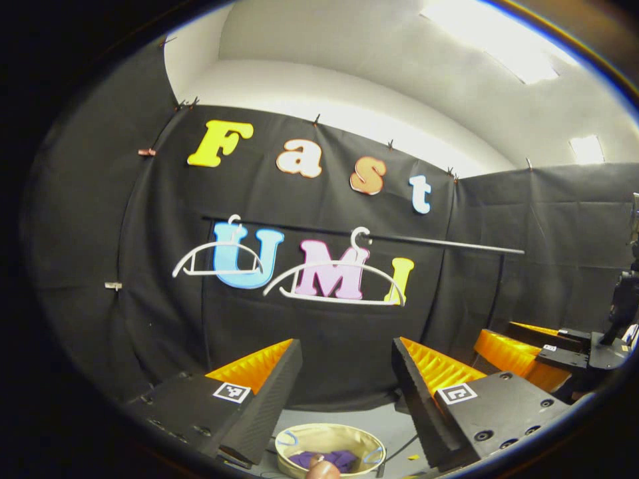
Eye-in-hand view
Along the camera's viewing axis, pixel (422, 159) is 120 cm out.
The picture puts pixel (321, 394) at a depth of 89 cm.
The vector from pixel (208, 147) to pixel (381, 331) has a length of 139 cm.
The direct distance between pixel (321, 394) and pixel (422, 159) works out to 176 cm.
